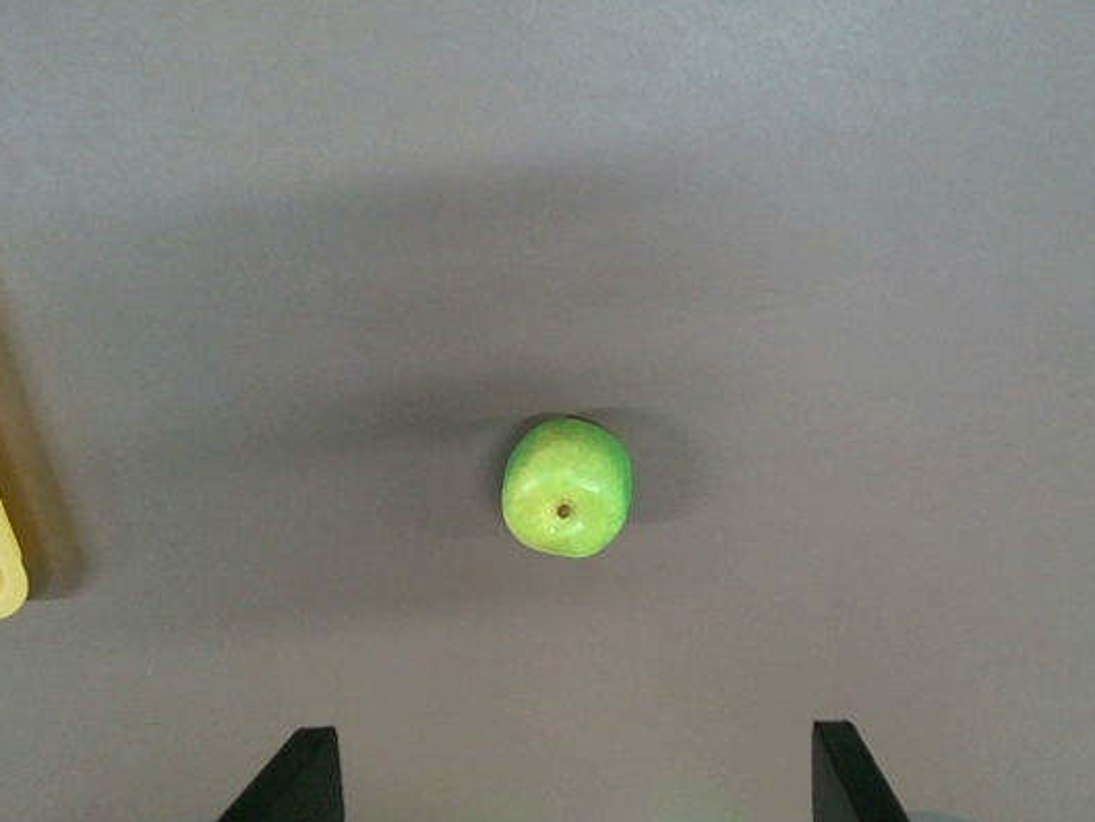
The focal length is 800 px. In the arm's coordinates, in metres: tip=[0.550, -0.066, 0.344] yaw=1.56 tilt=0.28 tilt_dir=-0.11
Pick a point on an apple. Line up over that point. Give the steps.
Apple: at (568, 485)
Going straight down, the gripper lands at: (621, 326)
Error right in the picture: about -0.029 m
Error up in the picture: about -0.076 m
Picture right, in the arm's axes = (cos(yaw), sin(yaw)) = (cos(1.56), sin(1.56)) = (0.011, 1.000)
Picture up, in the arm's axes = (-sin(yaw), cos(yaw)) = (-1.000, 0.011)
Move = error right * picture right + error up * picture up = -0.029 * (0.011, 1.000) + (-0.076) * (-1.000, 0.011) = (0.076, -0.030) m
New position = tip + move = (0.550, -0.066) + (0.076, -0.030) = (0.626, -0.096) m
Distance to move = sqrt(0.076^2 + (-0.030)^2) = 0.082 m
Lined up before the move (within 0.02 m)? 0.082 >= 0.02, so no
